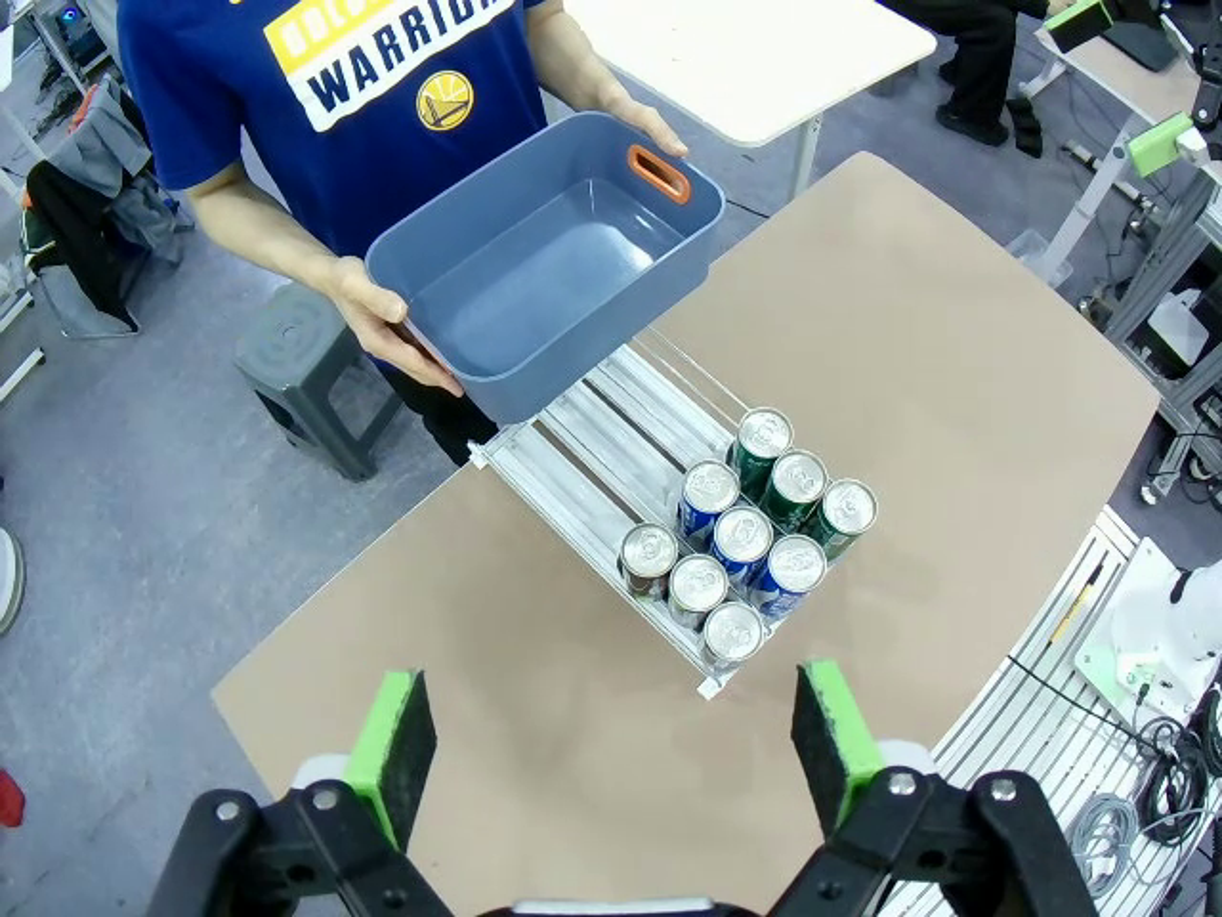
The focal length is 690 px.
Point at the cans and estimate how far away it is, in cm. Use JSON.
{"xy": [743, 535], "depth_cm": 59.1}
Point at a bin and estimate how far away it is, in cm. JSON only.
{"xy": [547, 268], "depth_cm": 64.2}
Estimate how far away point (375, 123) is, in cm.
57.3
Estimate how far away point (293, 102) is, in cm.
50.8
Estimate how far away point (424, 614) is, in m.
0.72
